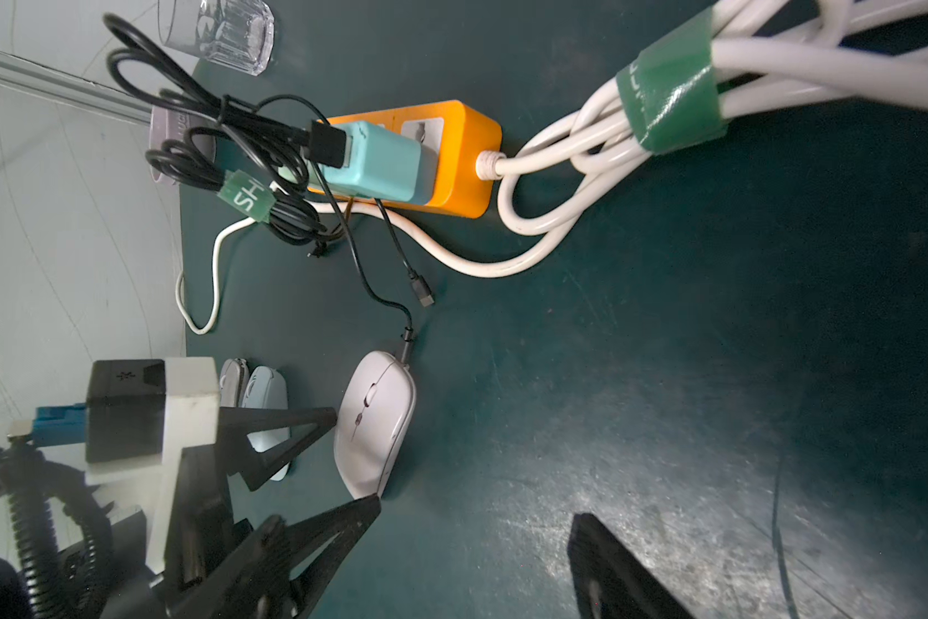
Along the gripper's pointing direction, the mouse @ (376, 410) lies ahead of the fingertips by 0.142 meters.
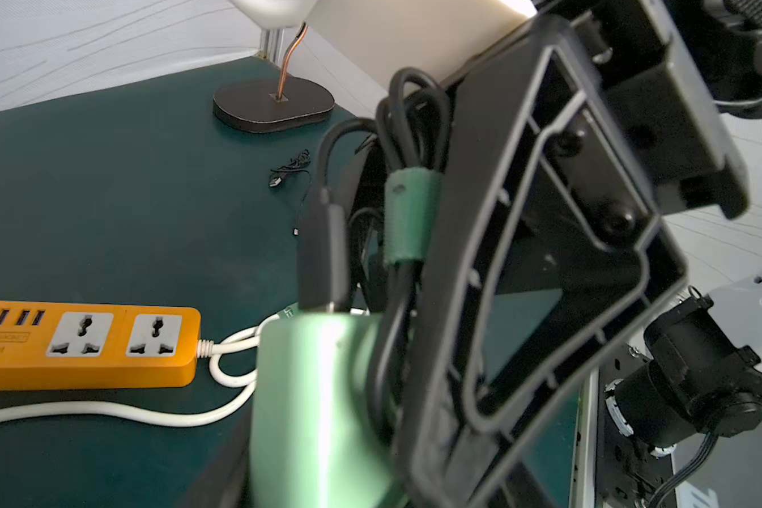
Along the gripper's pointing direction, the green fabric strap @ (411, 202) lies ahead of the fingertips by 0.008 meters.
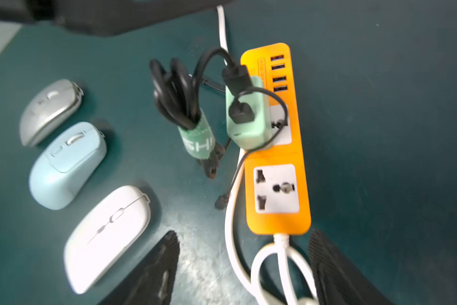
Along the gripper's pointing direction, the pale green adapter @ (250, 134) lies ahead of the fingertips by 0.050 meters.
